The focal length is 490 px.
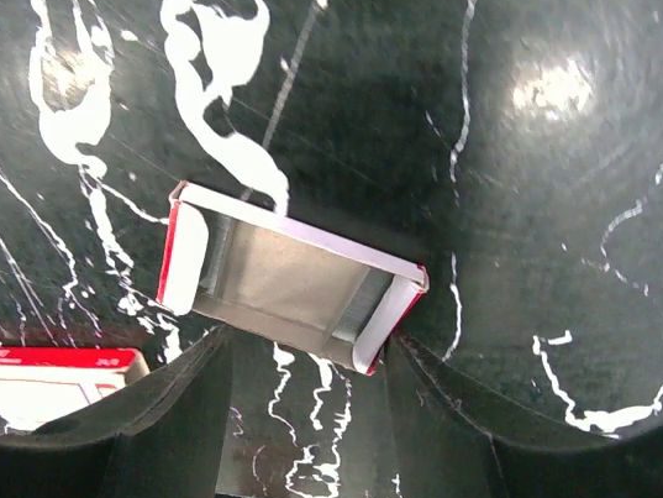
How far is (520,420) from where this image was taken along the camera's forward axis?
77 millimetres

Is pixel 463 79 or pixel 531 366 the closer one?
pixel 463 79

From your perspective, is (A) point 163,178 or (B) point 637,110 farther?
(A) point 163,178

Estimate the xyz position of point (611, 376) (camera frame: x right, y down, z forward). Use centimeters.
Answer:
(8.6, 3.9, 14.9)

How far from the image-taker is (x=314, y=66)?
0.107 m

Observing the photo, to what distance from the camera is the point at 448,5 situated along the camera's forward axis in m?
0.098

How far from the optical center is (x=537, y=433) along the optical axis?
6.9cm

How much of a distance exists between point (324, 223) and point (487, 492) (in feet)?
0.267

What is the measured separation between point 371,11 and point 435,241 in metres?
0.058

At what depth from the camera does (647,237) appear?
0.397 feet

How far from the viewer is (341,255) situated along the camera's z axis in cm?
12.8

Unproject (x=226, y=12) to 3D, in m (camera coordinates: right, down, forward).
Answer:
(-0.022, -0.049, 0.103)

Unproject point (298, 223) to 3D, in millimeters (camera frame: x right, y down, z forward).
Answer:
(-9, -7, 128)

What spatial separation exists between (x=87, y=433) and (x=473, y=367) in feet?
0.392

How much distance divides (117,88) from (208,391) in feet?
0.244

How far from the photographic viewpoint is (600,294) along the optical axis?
132 millimetres

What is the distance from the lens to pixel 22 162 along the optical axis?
13.0 cm

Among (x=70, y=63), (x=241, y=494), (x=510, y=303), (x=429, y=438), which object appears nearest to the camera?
(x=429, y=438)

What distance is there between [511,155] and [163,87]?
8.2 cm

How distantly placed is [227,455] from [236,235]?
0.386 feet

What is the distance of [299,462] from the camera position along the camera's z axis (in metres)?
0.199

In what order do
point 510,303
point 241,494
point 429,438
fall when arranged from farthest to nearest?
1. point 241,494
2. point 510,303
3. point 429,438
